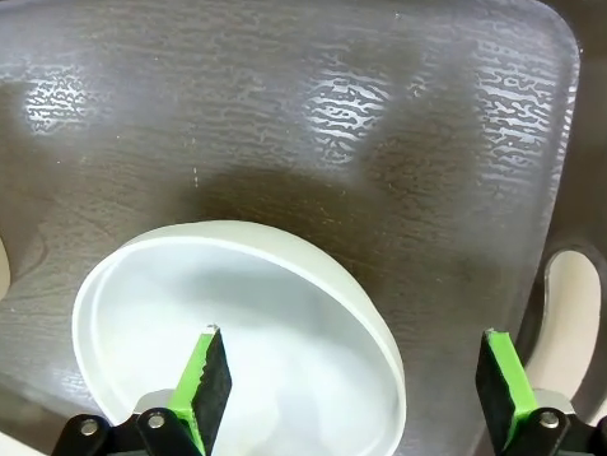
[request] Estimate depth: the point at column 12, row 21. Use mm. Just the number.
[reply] 161
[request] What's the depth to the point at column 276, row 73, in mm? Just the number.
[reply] 151
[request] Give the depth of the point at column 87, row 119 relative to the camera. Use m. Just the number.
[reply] 0.172
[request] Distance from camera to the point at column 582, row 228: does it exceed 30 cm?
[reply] No
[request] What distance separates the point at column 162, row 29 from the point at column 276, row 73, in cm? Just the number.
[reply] 4.7
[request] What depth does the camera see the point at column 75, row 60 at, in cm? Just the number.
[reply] 16.3
